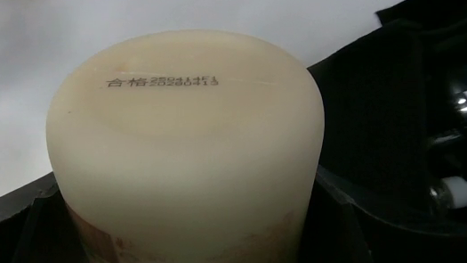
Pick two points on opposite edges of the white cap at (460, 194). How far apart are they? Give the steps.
Actual span: about 2.9 cm
Edges: (460, 177), (460, 208)
Span in pixels = 208 - 177 = 31 px
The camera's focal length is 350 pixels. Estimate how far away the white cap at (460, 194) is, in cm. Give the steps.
Distance from the camera = focal length * actual span / span in pixels = 350 * 2.9 / 31 = 32.7 cm
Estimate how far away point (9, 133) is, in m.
0.494
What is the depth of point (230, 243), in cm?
7.9
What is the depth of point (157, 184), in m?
0.072
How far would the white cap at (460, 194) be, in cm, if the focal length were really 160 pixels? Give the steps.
Distance from the camera = focal length * actual span / span in pixels = 160 * 2.9 / 31 = 15.0 cm
